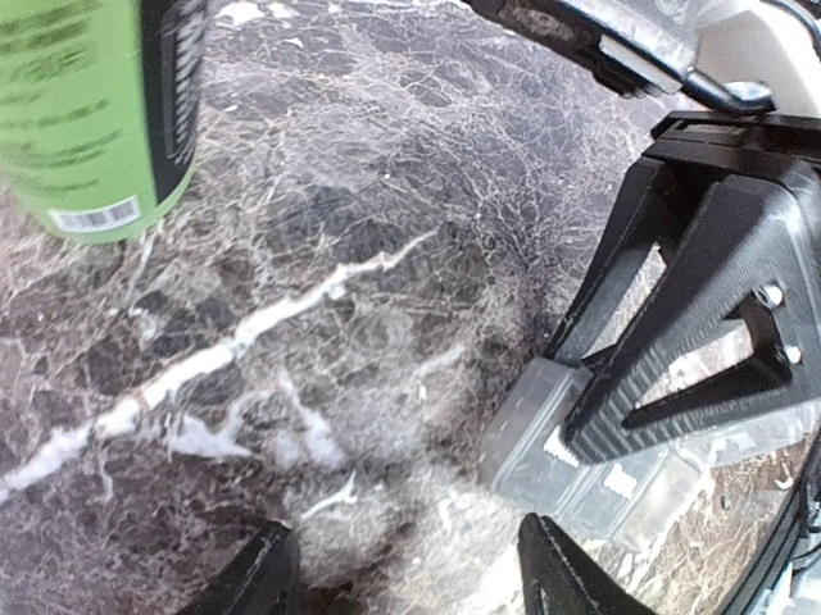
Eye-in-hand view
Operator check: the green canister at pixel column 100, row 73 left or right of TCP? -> left
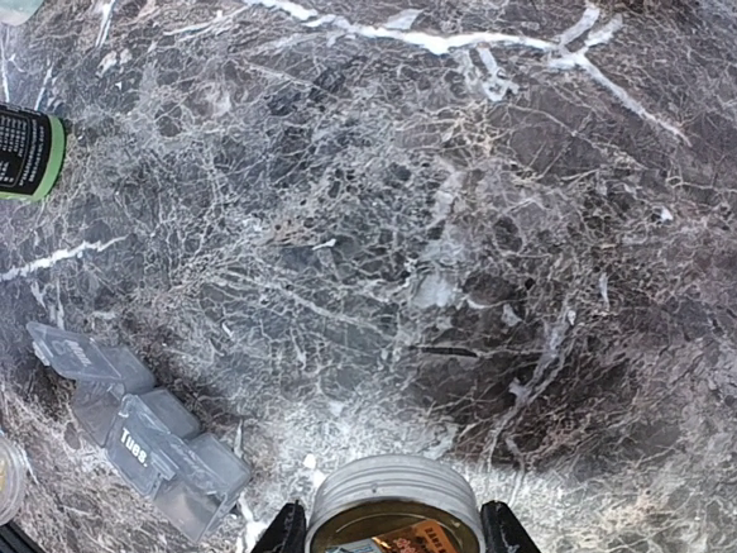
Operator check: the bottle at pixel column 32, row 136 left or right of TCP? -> left
